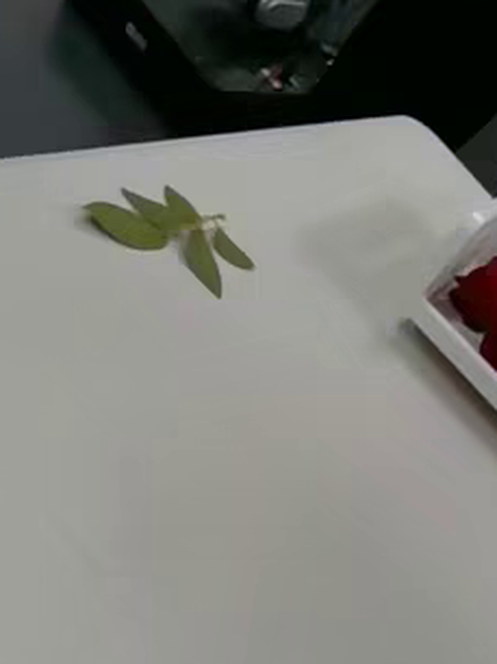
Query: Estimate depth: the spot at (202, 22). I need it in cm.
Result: approximately 246.6cm
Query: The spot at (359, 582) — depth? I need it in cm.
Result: approximately 56.2cm
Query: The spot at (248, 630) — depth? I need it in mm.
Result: approximately 486mm
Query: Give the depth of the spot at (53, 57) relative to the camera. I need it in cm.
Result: approximately 232.3cm
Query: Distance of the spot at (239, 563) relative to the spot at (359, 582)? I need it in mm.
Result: approximately 97mm
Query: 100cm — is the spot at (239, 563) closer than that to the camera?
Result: yes
